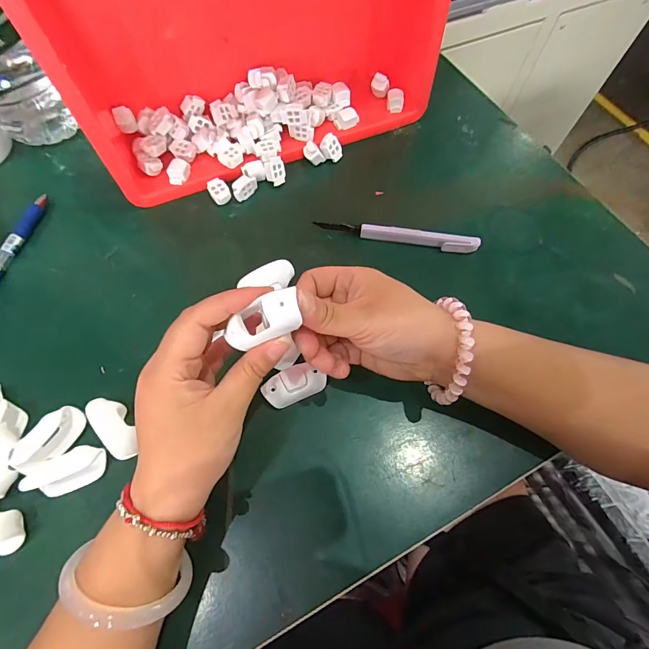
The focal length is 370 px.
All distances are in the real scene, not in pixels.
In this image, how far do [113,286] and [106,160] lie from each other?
0.111 metres

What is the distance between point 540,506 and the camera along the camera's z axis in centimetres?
52.0

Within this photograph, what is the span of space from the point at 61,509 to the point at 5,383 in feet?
0.389

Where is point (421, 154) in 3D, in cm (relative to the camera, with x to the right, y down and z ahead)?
(11.0, -19.3, 41.5)

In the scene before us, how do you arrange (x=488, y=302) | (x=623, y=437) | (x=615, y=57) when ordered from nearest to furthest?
(x=623, y=437)
(x=488, y=302)
(x=615, y=57)

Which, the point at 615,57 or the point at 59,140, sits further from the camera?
the point at 615,57

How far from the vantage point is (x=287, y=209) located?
376 mm

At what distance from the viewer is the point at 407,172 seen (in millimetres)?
406

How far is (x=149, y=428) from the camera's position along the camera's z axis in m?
0.195

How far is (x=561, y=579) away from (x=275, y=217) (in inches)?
18.79

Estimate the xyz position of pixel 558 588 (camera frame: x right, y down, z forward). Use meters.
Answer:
(0.238, 0.269, 0.372)

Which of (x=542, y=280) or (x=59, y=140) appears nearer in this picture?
(x=542, y=280)

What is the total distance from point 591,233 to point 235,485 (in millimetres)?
397

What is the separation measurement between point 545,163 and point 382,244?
0.211m

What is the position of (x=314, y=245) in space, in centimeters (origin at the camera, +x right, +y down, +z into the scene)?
(-1.0, -7.7, 35.6)

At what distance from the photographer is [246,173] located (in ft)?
1.254

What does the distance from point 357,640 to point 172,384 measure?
1.246 ft

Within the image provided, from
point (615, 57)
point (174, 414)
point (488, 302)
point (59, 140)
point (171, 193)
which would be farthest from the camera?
point (615, 57)

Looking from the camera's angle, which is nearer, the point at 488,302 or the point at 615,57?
the point at 488,302

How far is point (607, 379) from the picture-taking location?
234mm

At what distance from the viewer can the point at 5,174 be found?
1.315ft

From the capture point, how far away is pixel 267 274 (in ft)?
1.051

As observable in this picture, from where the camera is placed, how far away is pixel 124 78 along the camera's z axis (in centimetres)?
34.8
